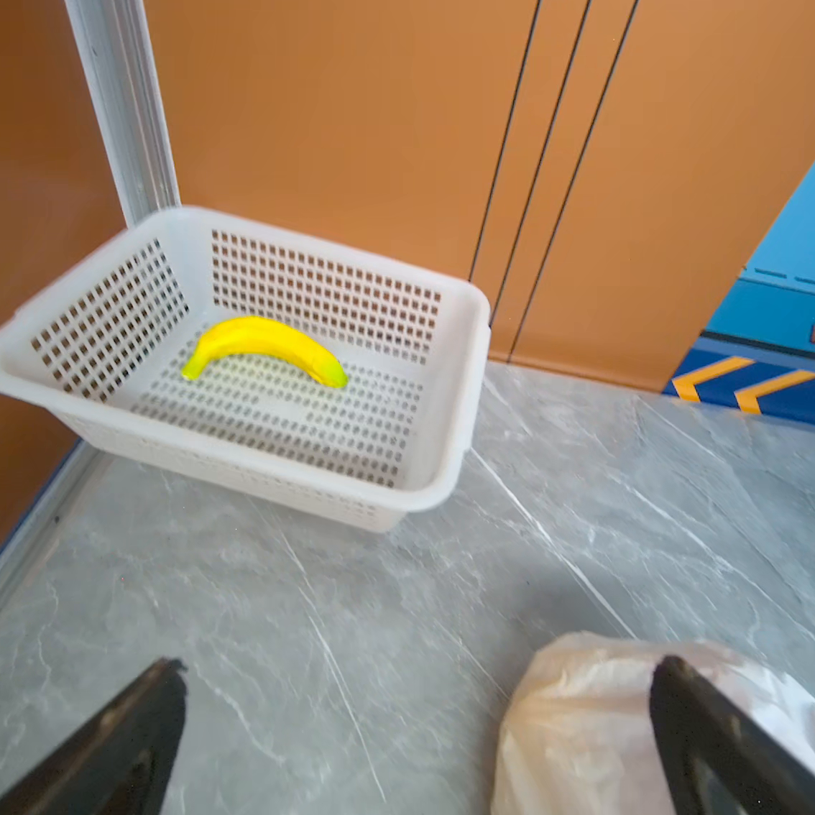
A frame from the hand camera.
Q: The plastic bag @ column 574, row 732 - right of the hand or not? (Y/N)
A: Y
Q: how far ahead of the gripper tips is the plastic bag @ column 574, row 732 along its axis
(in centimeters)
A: The along-axis distance from the fingertips to the plastic bag @ column 574, row 732 works out to 9.5 centimeters.
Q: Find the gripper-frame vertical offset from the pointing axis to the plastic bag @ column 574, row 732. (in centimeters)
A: The up/down offset of the plastic bag @ column 574, row 732 from the tool axis, in the gripper frame, is 17.0 centimeters down.
